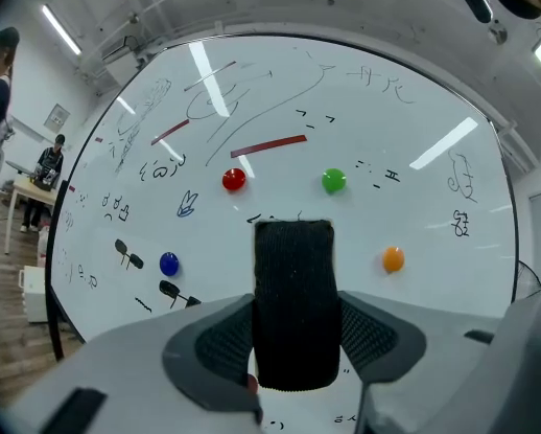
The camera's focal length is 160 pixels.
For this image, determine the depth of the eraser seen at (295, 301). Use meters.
0.078 meters.
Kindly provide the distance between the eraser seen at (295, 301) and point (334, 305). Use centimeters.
2.4 centimeters.
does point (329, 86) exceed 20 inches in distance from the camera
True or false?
False.
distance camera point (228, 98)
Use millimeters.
243 millimeters.
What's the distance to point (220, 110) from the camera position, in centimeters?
23.8 centimeters.
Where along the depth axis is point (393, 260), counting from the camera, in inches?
5.7 inches.
